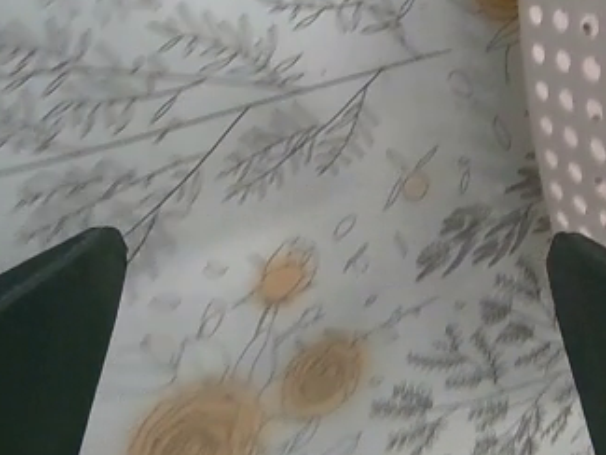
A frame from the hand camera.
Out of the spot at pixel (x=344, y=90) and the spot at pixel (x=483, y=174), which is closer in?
the spot at pixel (x=344, y=90)
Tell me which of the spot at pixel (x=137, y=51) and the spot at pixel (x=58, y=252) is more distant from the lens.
the spot at pixel (x=137, y=51)
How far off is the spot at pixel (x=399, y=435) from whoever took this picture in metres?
0.251 metres
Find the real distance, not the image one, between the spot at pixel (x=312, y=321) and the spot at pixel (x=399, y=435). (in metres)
0.061 metres
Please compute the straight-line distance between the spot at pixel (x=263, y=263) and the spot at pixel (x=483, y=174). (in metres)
0.078 metres
